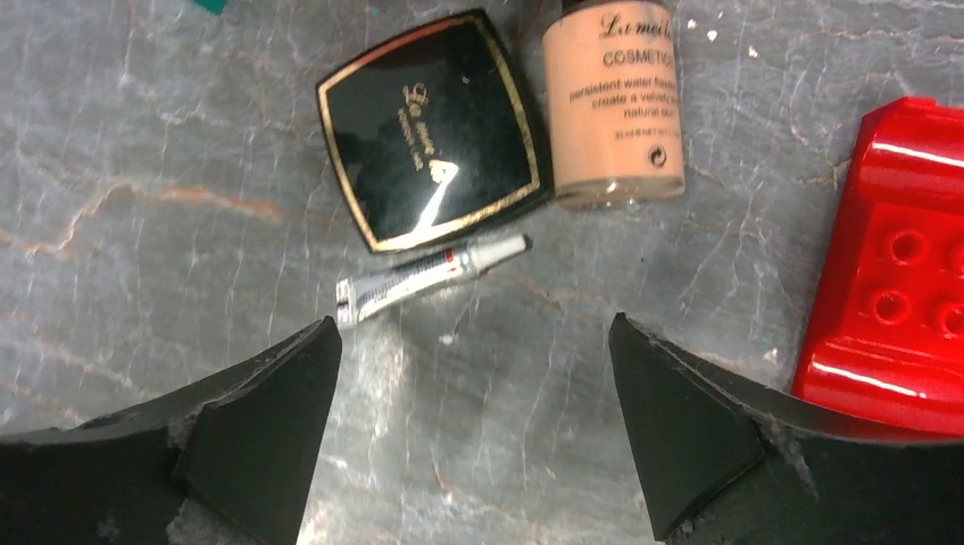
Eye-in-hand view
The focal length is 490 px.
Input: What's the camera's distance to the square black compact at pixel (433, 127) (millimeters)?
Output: Its depth is about 153 mm.
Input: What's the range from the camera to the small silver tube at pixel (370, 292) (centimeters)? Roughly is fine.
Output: The depth is 17 cm.
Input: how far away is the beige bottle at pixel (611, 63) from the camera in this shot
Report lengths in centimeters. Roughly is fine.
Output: I'd estimate 13 cm.
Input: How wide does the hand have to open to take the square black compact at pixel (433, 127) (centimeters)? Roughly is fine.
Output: 7 cm, roughly.
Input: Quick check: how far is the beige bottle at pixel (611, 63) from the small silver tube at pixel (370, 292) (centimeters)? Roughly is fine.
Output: About 10 cm.
